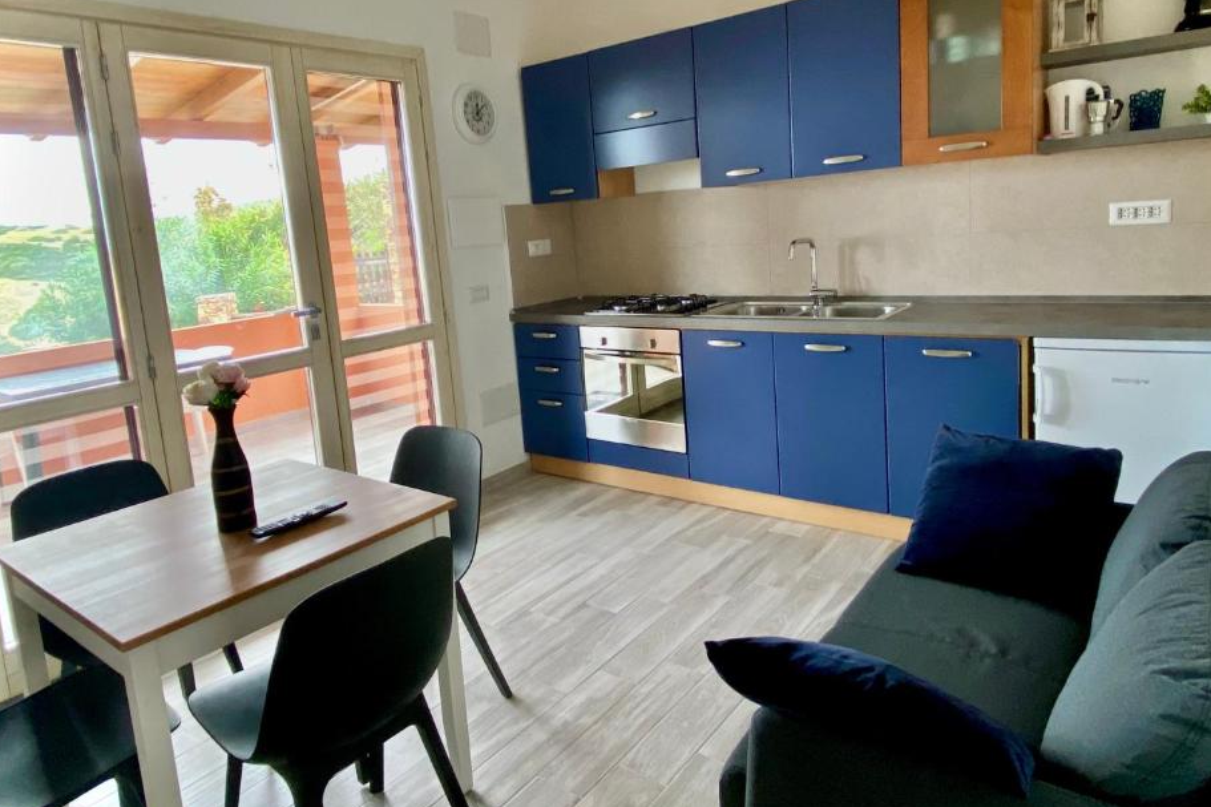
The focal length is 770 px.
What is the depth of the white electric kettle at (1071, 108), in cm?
279.5
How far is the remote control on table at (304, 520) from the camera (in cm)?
176.8
